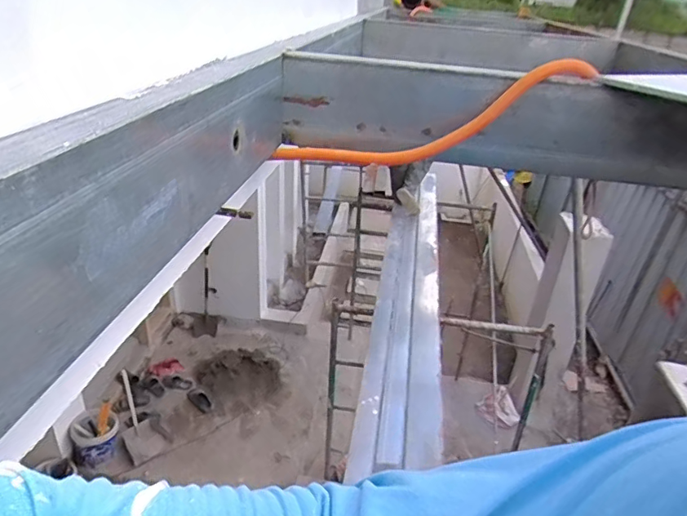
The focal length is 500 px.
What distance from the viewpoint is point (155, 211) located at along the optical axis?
1.469 ft

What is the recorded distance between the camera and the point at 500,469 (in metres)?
0.252

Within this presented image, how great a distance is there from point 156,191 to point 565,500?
388mm

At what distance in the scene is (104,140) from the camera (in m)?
0.362

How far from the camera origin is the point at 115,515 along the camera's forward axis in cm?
18.9

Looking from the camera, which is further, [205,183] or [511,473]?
[205,183]

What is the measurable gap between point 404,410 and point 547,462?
2037 mm

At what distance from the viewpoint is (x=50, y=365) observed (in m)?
0.330

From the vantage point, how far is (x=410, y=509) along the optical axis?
0.236 m

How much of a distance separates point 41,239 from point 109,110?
5.77 inches

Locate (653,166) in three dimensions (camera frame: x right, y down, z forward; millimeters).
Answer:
(515, -151, 827)

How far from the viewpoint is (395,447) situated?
191.4cm

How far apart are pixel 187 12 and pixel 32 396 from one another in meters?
1.171

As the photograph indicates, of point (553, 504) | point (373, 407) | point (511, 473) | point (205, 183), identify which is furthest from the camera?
point (373, 407)

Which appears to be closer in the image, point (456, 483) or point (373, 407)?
point (456, 483)

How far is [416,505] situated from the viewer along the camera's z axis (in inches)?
9.35

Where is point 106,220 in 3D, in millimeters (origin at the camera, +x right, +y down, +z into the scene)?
(-178, -29, 374)

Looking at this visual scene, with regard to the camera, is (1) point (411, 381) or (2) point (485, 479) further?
(1) point (411, 381)

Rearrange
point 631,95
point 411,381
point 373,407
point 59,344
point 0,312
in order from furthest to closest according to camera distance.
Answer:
point 411,381 → point 373,407 → point 631,95 → point 59,344 → point 0,312

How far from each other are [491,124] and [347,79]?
243mm

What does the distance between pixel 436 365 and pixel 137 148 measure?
2.184 m

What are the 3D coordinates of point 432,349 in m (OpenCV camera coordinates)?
(0.462, 0.479, 2.589)

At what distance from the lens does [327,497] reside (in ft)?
0.857
